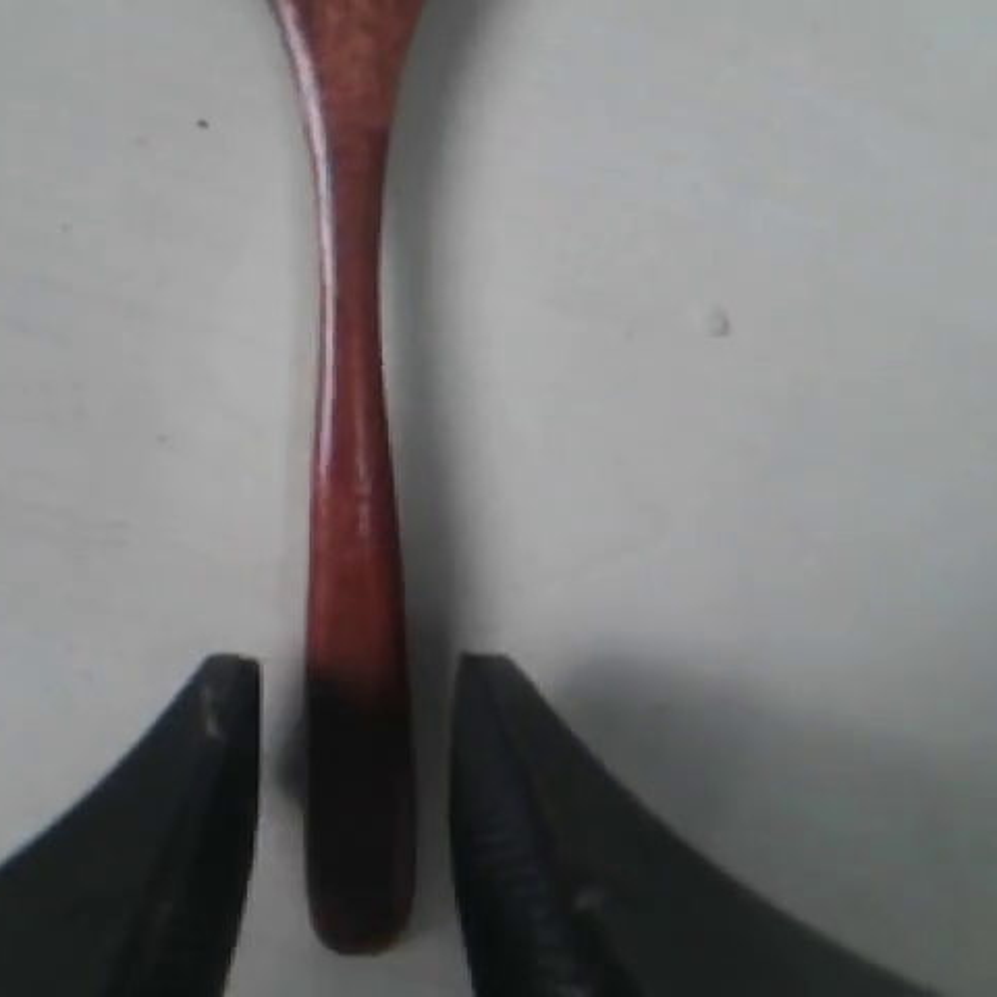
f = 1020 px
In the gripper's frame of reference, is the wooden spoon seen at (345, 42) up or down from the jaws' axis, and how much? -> Move the gripper 3.0 inches up.
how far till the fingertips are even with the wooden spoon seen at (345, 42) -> Still 1.2 inches.
